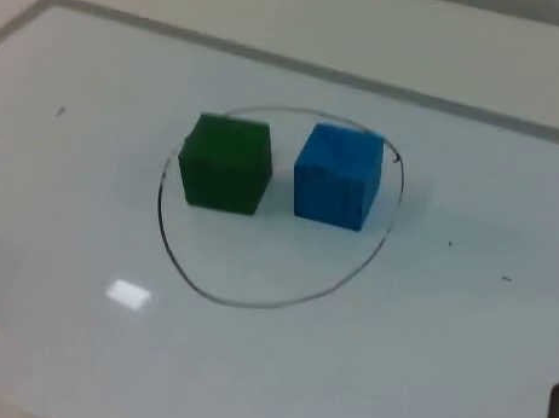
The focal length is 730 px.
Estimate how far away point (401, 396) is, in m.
0.426
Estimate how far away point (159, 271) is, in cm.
49.1
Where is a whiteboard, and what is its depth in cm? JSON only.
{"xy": [399, 385], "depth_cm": 43.1}
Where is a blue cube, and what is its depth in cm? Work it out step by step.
Pixel: (338, 169)
Edges: (325, 223), (348, 128)
Size in the image = sqrt((348 - 325)**2 + (223 - 128)**2) = 98 px
Physical size ~ 6.8 cm
Depth = focal length * physical size / size in the image = 730 * 6.8 / 98 = 50.7 cm
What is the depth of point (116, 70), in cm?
64.8
